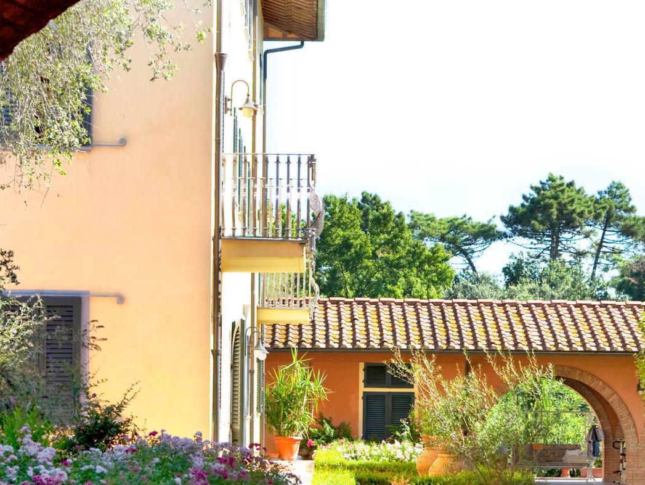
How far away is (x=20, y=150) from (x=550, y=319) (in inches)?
742

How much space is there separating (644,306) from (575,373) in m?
2.16

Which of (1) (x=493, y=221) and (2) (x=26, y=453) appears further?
(1) (x=493, y=221)

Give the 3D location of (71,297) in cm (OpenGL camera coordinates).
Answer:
(-282, -62, -1479)

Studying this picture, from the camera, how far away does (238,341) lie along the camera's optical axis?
1813cm

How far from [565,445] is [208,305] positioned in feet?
60.7

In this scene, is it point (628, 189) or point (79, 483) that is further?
point (628, 189)

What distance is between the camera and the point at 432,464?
21137 millimetres

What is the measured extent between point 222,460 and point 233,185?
18.0 ft

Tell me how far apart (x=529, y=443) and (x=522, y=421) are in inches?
12.0

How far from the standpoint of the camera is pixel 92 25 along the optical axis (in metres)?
11.0

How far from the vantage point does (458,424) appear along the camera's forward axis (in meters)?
17.6

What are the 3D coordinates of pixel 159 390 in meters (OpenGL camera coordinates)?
(-1.81, -1.65, -14.62)

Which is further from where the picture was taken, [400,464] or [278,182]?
[400,464]

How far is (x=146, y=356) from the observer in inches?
578

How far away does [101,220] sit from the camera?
14816 mm

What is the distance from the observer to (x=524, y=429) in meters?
17.0

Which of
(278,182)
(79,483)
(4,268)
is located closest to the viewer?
(79,483)

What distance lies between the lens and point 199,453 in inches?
437

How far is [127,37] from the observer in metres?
11.4

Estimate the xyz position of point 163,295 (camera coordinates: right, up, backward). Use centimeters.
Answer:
(-178, -60, -1475)

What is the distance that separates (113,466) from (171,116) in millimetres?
5967

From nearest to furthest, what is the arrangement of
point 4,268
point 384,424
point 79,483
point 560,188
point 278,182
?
point 79,483, point 4,268, point 278,182, point 384,424, point 560,188
